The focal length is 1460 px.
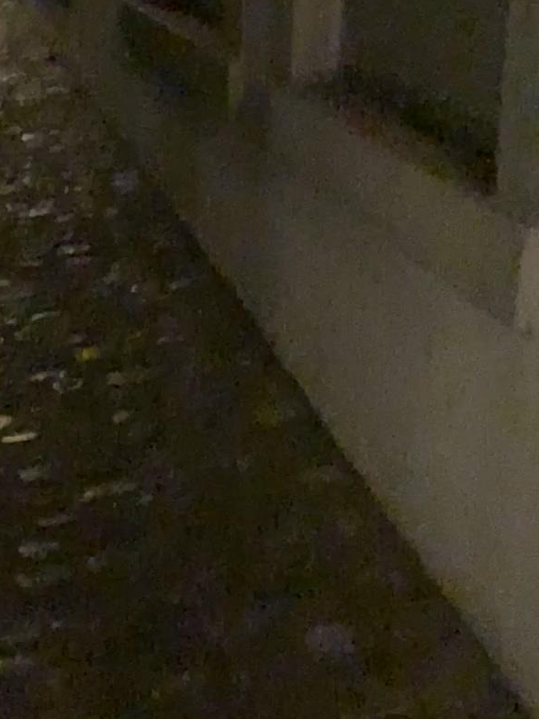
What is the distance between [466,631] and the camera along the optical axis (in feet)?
7.11

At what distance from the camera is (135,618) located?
221 centimetres

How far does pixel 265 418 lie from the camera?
280 centimetres

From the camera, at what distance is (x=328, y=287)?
2.71 m

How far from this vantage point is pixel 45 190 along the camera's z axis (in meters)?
4.02

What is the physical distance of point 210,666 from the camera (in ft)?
6.88

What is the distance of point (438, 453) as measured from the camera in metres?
2.25

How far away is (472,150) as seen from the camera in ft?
7.40

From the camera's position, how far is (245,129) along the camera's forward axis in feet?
10.5
